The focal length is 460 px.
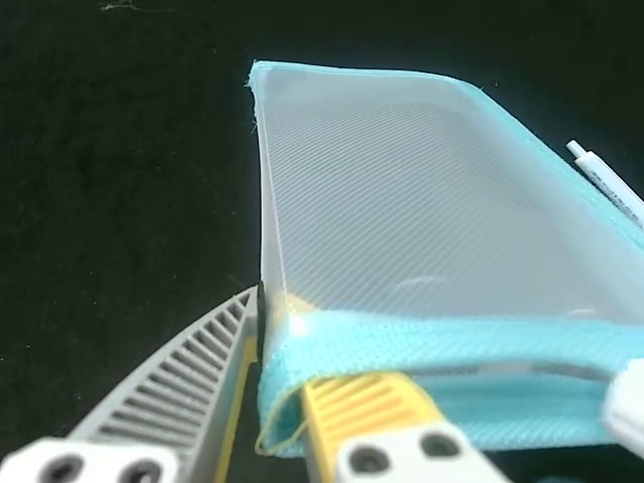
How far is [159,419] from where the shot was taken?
8.7 centimetres

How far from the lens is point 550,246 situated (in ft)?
0.66

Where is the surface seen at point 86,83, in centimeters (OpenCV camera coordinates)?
(-13.1, -8.9, 26.7)

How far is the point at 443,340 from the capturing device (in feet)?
0.36

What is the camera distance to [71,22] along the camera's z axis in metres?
0.28

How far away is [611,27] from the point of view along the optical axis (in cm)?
29.7

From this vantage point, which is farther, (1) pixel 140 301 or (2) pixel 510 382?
(1) pixel 140 301

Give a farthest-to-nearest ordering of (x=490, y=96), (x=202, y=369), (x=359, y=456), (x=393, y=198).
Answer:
(x=490, y=96) > (x=393, y=198) > (x=202, y=369) > (x=359, y=456)

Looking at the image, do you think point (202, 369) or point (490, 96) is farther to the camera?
point (490, 96)

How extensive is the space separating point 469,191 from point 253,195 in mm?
114

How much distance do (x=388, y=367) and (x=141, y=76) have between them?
0.783ft

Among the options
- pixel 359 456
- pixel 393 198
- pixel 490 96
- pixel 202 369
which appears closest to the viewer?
pixel 359 456

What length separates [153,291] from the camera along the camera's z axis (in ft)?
0.79

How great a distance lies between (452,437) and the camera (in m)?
0.08

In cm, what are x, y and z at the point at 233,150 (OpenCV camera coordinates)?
(-4.4, -4.9, 26.2)

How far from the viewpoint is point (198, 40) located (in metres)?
0.28

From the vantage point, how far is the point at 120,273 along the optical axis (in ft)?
0.80

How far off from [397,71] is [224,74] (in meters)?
0.10

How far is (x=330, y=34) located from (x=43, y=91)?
17.2 centimetres

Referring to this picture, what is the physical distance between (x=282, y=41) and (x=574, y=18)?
19.1 cm

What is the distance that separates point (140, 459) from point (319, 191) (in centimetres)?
15.1

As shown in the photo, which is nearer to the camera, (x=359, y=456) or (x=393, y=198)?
(x=359, y=456)

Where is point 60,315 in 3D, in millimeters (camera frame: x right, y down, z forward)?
(-128, 41, 236)
